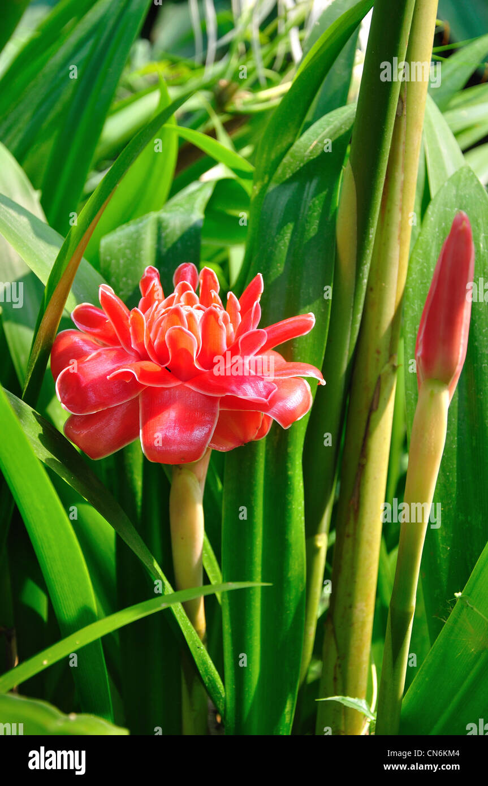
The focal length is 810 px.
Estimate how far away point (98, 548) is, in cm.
54.0
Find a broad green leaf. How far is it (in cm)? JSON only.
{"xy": [279, 455], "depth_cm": 49.5}
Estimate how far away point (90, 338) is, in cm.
48.6
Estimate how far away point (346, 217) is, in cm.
49.2
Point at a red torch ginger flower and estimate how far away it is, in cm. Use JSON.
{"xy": [178, 370], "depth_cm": 43.3}
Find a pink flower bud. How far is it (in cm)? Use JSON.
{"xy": [448, 310], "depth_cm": 41.5}
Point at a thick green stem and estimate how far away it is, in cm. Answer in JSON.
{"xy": [410, 547], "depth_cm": 44.4}
